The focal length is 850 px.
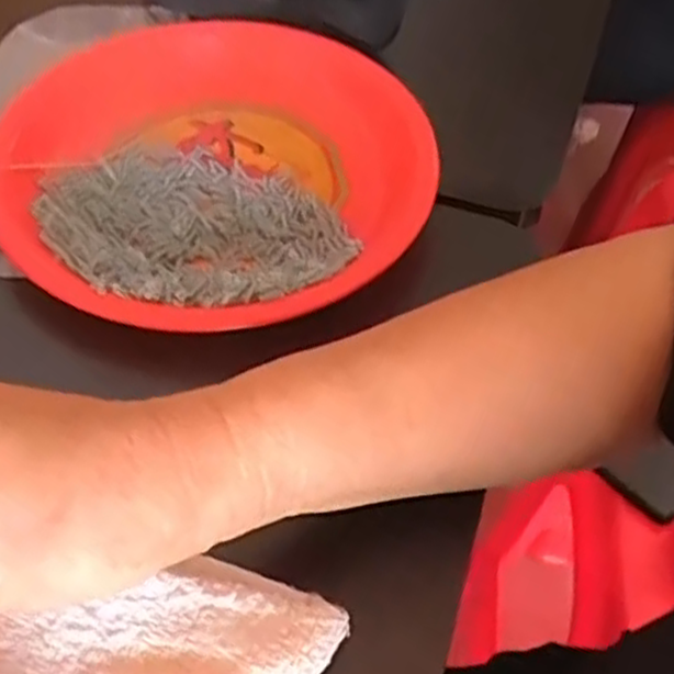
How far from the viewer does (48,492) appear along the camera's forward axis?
205 mm

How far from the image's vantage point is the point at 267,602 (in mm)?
294

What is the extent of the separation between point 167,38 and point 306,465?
35.3 cm

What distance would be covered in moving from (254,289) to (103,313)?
6.9 centimetres

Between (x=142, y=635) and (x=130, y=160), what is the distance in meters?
0.260

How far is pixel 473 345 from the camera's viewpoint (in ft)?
0.957

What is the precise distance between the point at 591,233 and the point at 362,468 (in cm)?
134.2

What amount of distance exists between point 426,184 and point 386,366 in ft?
0.580

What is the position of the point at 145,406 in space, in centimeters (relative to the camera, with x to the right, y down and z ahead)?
(-5.4, 2.0, 24.0)

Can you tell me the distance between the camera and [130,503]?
8.47 inches

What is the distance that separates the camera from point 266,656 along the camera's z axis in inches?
10.88

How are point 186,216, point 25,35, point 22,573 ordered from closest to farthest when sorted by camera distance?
point 22,573
point 186,216
point 25,35

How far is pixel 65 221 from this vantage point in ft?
1.384

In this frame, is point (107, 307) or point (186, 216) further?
point (186, 216)

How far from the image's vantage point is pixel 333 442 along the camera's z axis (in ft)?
0.839

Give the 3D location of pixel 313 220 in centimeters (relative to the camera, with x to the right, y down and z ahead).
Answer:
(-1.2, -6.1, 44.4)

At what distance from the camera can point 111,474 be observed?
0.214 meters

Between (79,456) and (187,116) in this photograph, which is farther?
(187,116)

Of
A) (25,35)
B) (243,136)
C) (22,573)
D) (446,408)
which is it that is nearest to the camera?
(22,573)

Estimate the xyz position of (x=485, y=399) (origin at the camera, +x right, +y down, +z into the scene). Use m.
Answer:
(0.051, 0.021, 0.287)

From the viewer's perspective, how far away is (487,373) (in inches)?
11.39

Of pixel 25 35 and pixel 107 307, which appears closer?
pixel 107 307

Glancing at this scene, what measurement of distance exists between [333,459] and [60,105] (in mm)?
346
